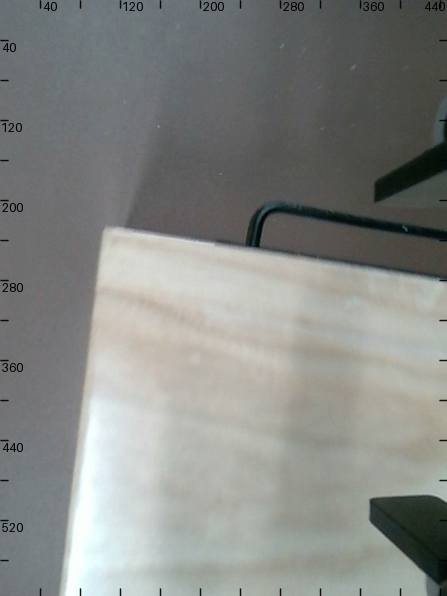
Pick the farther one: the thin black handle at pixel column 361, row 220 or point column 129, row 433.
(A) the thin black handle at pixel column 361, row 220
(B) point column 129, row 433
A
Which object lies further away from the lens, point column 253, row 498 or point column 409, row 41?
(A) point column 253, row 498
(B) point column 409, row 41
B
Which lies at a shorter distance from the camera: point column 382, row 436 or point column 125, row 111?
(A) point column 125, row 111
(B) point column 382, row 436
B
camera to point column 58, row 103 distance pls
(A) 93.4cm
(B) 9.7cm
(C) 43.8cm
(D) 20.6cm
C
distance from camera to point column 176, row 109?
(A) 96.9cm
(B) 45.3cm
B
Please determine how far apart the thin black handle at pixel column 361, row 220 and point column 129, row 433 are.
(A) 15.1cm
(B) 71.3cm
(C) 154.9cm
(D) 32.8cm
D
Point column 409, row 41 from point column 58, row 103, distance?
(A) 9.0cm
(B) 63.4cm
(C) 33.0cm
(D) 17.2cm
C
